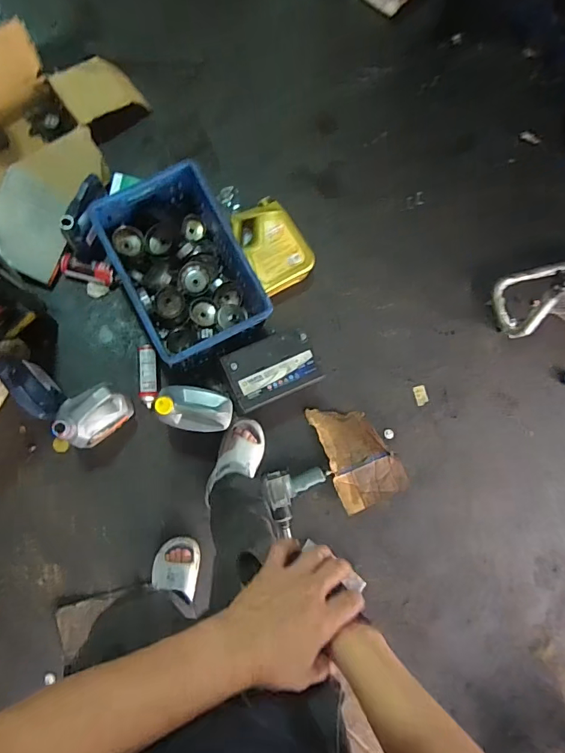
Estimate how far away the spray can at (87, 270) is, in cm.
135.5
